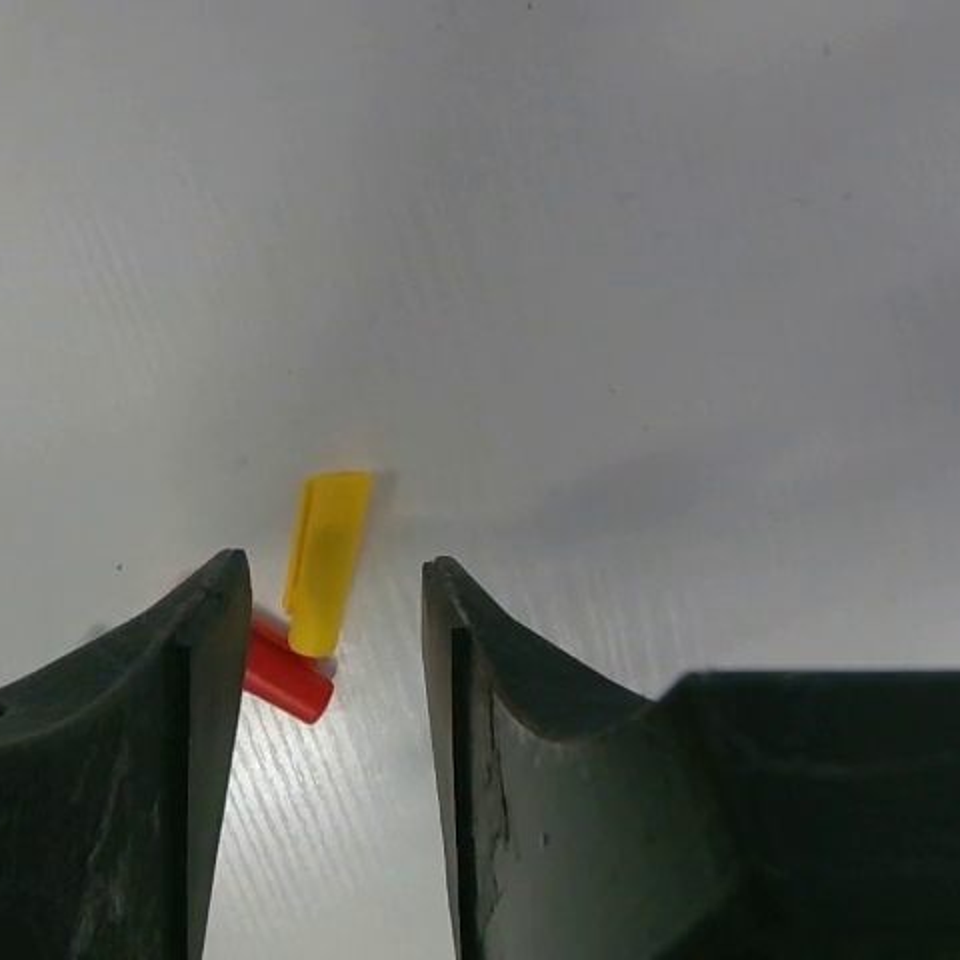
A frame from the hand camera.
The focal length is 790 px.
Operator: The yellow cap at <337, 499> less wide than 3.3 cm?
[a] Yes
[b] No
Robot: a
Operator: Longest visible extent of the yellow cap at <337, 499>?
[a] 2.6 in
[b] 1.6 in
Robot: b
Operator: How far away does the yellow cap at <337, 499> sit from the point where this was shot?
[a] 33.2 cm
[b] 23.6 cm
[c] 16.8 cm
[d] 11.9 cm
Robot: c
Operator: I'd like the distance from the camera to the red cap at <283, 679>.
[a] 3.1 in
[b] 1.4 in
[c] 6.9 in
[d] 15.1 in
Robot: c
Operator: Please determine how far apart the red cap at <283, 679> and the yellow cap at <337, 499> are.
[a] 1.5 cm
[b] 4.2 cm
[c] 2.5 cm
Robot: b
